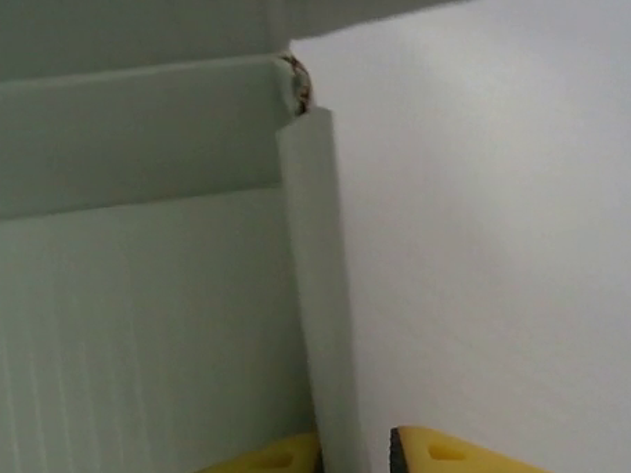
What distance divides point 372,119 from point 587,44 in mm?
49

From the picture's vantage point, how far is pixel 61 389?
0.325 feet

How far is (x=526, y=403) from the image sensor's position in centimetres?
10.4

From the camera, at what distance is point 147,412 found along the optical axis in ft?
0.323

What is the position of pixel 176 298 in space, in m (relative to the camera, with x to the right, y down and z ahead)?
(-0.025, 0.011, 0.101)

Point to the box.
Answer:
[324,321]

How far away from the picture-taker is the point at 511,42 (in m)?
0.109

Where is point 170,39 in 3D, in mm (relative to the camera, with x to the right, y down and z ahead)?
(-26, -36, 101)

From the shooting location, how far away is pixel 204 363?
100 millimetres

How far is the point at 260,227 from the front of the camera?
0.100m

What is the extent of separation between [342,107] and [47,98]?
0.053m

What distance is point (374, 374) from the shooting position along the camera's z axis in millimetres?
103

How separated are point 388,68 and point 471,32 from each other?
0.019 metres

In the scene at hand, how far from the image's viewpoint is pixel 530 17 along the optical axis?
0.361 feet
